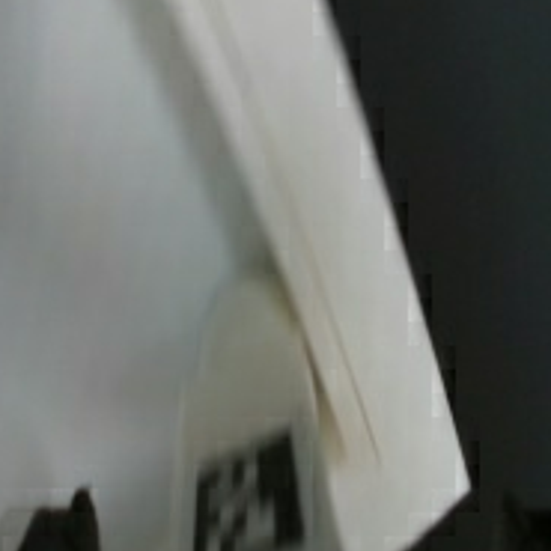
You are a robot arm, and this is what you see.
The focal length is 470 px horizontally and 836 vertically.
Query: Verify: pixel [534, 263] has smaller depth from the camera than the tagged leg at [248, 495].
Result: no
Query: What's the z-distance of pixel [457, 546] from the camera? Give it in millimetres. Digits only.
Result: 181
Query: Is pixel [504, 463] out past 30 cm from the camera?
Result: no
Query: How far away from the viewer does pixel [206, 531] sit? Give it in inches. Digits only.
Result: 3.5
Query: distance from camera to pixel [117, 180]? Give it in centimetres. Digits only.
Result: 13.9
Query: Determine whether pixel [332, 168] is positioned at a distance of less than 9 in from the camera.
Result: yes
